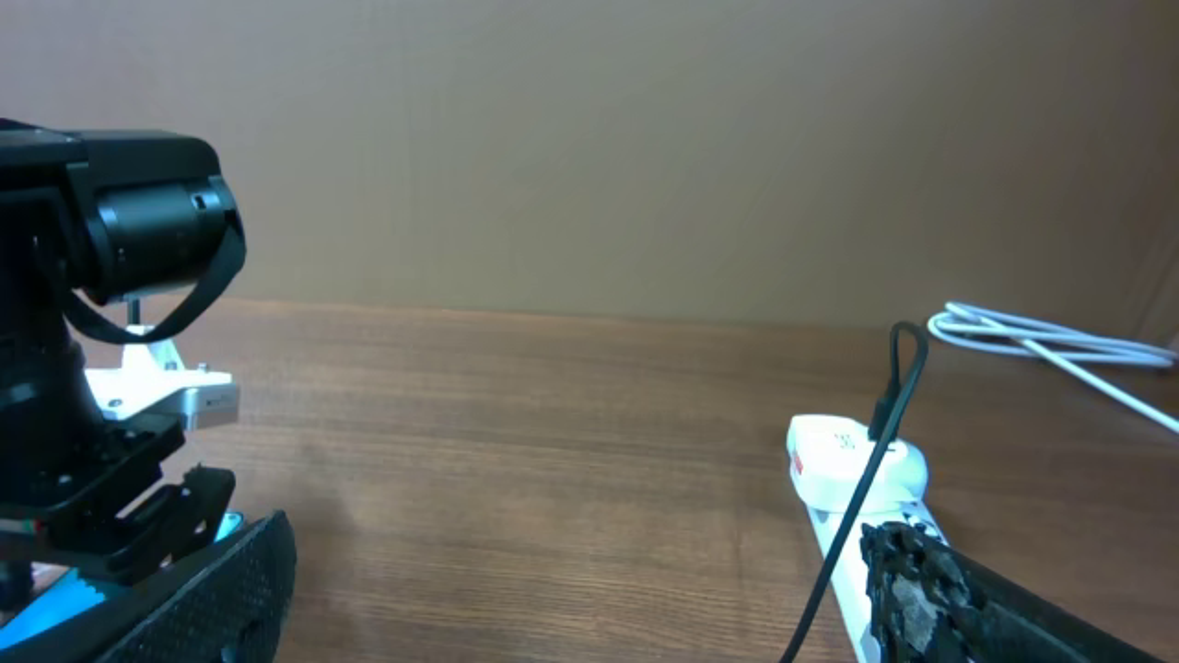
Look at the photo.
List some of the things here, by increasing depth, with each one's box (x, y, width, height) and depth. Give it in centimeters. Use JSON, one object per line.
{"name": "white plastic device", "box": [787, 414, 160, 249], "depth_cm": 33.7}
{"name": "coiled white cable", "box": [927, 302, 252, 131], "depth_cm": 60.8}

